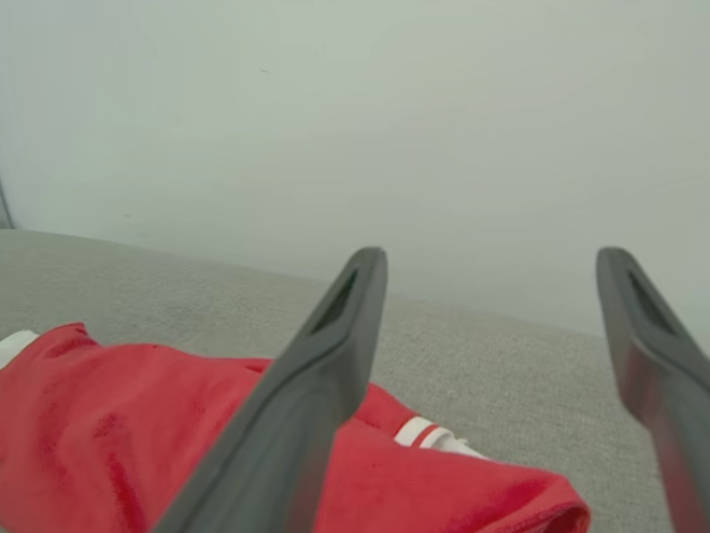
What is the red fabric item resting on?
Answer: The red fabric item is resting on a gray surface.
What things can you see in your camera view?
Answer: red and white garment, gray surface, pale wall, gripper fingers
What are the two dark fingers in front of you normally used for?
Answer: gripping and picking up objects
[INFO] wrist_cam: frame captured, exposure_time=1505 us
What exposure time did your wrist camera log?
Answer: 1505 us
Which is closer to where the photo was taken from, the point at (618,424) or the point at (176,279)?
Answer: The point at (618,424)
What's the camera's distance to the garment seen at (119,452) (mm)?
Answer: 247 millimetres
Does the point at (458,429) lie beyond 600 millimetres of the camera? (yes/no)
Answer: No
